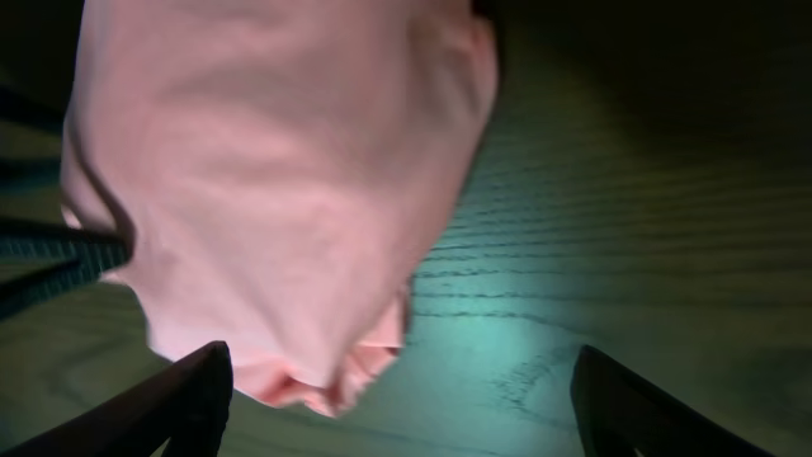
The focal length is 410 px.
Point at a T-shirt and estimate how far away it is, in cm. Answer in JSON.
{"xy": [279, 165], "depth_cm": 15.1}
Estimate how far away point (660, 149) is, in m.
0.142
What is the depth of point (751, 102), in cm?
13.1
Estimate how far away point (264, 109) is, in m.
0.148
